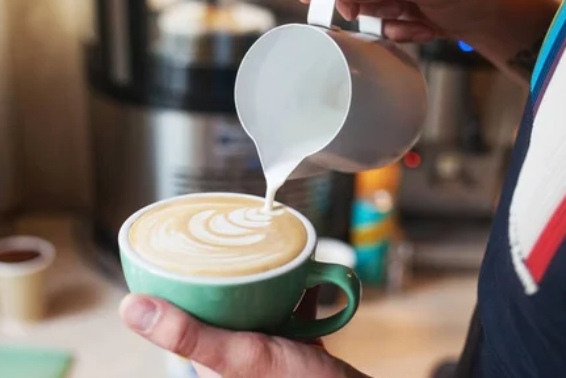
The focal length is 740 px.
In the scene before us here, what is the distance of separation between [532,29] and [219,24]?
488mm

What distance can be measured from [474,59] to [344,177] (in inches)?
9.4

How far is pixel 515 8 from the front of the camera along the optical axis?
633 mm

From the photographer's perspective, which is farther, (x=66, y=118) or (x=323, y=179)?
(x=66, y=118)

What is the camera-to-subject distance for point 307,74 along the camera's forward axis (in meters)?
0.62

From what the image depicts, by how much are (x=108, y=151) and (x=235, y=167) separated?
208mm

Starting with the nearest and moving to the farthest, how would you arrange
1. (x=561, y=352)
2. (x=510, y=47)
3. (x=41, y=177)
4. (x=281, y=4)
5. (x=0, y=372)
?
(x=561, y=352), (x=510, y=47), (x=0, y=372), (x=281, y=4), (x=41, y=177)

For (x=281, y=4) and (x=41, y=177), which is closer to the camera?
(x=281, y=4)

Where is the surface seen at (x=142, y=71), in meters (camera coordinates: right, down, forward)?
(-0.18, -0.15, 0.96)

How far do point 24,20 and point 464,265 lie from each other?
826mm

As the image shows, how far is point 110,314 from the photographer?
40.4 inches

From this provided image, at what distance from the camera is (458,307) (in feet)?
3.52

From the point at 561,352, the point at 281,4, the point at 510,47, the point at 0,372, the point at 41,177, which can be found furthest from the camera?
the point at 41,177

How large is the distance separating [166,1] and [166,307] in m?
0.70

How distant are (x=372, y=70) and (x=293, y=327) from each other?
0.20 metres

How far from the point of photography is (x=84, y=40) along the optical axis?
43.9 inches

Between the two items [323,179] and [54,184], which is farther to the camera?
[54,184]

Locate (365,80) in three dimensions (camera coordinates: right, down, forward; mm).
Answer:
(60, -79, 538)

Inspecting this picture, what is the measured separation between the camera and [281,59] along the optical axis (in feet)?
1.98

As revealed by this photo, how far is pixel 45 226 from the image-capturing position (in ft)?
4.15

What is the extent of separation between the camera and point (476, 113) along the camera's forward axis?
41.2 inches

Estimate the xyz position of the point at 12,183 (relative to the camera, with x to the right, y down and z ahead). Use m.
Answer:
(-0.48, -0.01, 1.31)

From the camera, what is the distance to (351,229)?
3.48 feet
